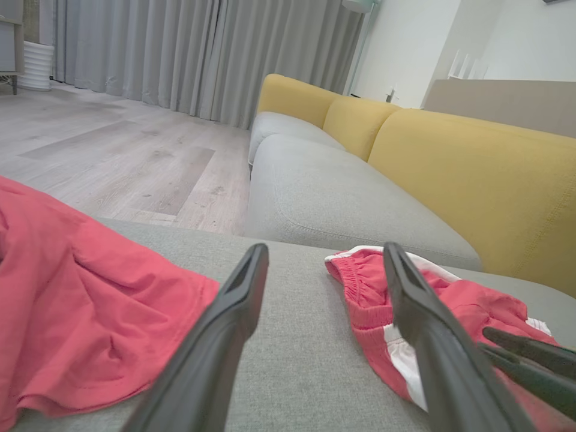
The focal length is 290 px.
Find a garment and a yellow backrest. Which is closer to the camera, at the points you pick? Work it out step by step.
Garment: pixel (71, 309), depth ≈ 18.4 cm
Yellow backrest: pixel (532, 191), depth ≈ 71.2 cm
Compare the depths: 18.4 < 71.2
Closer to the camera: garment
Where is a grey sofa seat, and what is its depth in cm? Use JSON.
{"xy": [327, 204], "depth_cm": 67.5}
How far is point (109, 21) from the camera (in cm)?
274.1
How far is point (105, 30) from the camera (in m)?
2.769
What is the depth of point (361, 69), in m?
3.005
